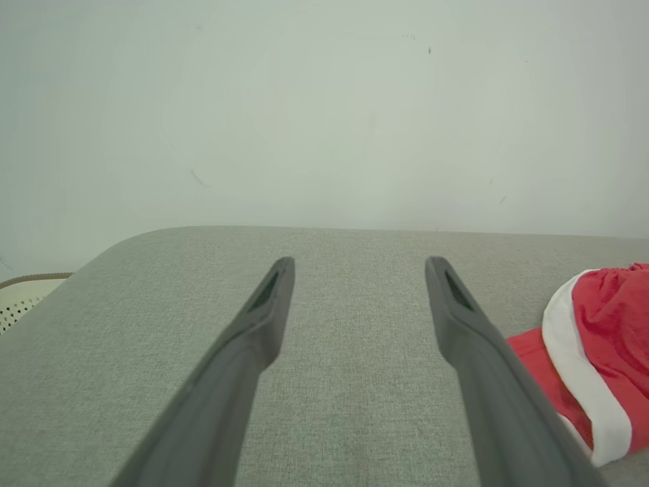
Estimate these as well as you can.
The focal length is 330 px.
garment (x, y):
x=647, y=352
